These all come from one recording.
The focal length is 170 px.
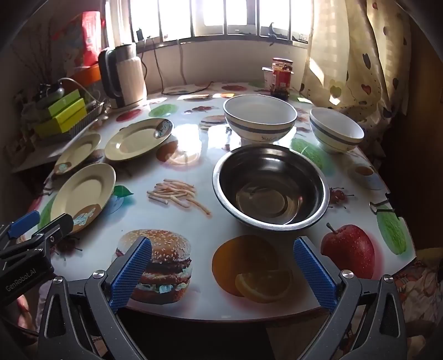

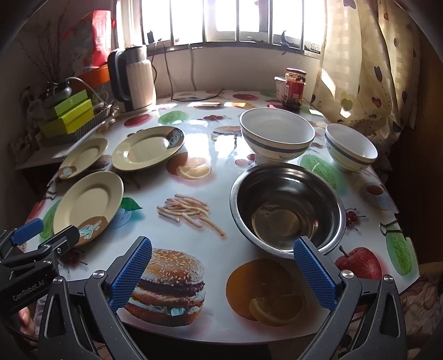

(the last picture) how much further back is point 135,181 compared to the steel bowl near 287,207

About 4.5 centimetres

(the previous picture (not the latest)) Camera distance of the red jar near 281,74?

About 40.7 centimetres

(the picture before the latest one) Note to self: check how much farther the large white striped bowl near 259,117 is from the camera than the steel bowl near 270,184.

About 4.6 centimetres

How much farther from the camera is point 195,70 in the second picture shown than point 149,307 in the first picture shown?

48.1 centimetres

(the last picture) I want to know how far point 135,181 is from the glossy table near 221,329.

About 23.3 centimetres

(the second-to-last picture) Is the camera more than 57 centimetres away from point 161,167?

No

